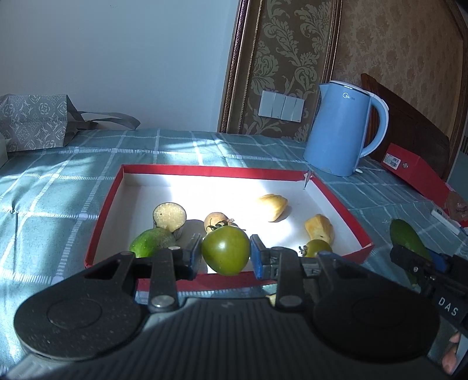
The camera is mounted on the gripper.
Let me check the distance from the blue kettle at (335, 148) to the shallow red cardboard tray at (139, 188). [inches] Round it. About 18 in.
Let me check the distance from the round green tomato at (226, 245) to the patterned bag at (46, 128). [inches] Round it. About 19 in.
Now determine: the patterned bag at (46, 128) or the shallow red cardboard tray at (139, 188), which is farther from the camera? The patterned bag.
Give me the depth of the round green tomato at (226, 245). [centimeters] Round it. About 13 cm.
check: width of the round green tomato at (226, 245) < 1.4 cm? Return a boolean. False
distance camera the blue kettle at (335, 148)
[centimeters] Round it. About 49 cm.
